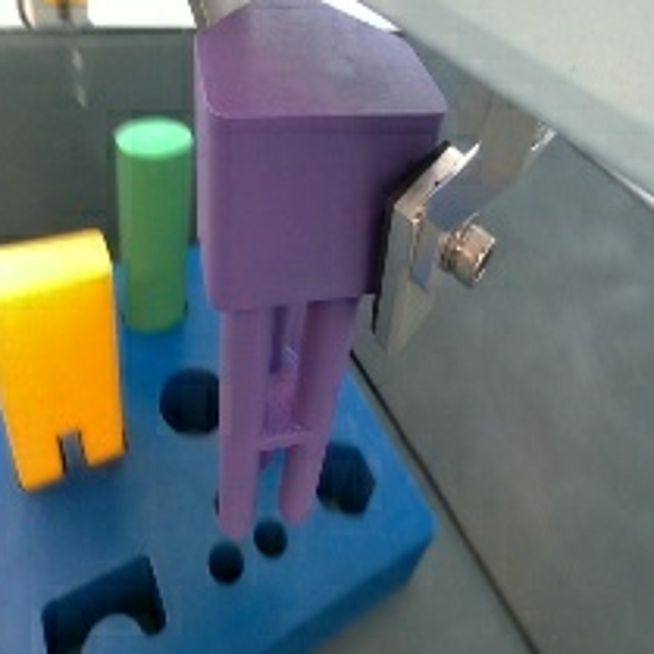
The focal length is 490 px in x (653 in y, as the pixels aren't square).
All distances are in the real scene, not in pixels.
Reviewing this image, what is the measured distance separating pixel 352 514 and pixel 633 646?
0.565 ft

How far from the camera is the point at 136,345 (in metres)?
0.316

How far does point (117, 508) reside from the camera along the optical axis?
251 millimetres

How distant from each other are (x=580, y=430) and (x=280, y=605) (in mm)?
216

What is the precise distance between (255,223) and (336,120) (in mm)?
28

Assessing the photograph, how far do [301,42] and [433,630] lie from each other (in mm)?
279

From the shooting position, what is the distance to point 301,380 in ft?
0.566

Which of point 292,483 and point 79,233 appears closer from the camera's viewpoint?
point 292,483

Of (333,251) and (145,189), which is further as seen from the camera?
(145,189)

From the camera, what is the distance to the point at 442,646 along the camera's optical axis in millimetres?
306

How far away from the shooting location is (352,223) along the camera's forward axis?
0.432ft

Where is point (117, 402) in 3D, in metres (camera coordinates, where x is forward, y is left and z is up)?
(0.249, 0.110, -0.030)

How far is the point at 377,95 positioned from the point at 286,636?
0.656 ft

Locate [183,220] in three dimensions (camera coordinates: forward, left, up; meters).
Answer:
(0.299, 0.089, 0.049)

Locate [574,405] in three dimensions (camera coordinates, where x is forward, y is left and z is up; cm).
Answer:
(33.6, -16.5, -4.0)

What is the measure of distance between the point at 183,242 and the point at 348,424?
0.456ft

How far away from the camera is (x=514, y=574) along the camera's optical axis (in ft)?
1.078

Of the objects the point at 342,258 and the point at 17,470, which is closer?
the point at 342,258

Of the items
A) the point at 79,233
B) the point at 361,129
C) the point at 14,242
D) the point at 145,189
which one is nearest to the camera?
the point at 361,129

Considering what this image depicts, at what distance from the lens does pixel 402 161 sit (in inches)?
4.99

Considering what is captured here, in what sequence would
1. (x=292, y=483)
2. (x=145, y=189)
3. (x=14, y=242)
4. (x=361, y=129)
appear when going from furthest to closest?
1. (x=14, y=242)
2. (x=145, y=189)
3. (x=292, y=483)
4. (x=361, y=129)

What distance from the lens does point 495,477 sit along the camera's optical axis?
0.348 meters

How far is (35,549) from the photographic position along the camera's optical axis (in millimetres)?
229
